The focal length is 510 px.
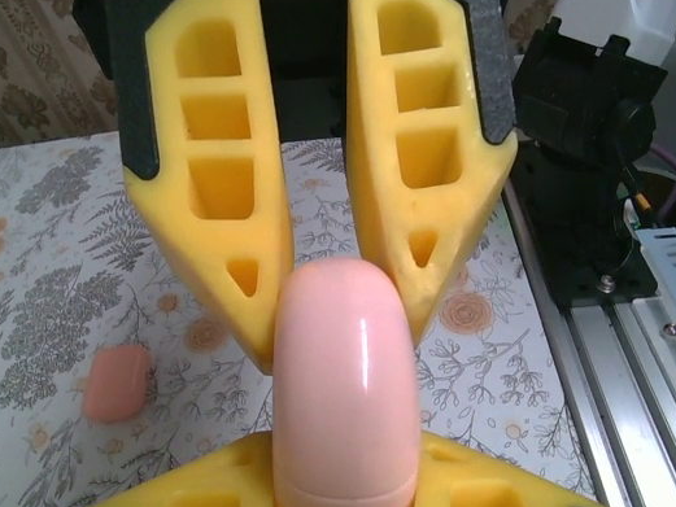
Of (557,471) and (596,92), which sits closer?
(557,471)

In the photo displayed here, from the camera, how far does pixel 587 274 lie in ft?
1.23

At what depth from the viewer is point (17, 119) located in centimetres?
73.7

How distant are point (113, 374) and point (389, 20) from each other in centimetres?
34.9

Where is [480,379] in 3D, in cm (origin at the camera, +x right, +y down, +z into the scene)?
(9.6, 8.5, 34.0)

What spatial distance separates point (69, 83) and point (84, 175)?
0.18m

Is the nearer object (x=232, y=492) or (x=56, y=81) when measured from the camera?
(x=232, y=492)

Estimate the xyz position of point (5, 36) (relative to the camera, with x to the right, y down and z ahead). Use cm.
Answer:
(-42.9, -28.0, 65.1)

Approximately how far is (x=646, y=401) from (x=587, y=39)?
22.9cm

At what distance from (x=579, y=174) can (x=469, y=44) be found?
0.33 meters

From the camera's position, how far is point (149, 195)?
0.08m

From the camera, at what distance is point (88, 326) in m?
0.43

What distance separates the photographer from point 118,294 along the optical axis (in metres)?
0.45

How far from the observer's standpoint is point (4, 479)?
1.116 ft

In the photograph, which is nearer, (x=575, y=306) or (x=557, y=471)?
(x=557, y=471)

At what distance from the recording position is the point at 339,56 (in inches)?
5.11

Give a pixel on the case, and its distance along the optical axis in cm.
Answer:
(345, 415), 6.1 cm

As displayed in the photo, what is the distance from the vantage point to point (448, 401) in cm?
33.2
